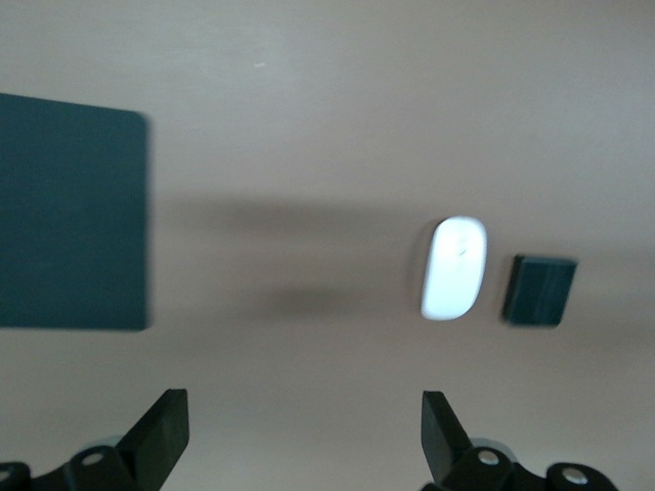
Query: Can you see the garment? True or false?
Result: False
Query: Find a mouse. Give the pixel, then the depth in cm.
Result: (453, 269), 42.1 cm
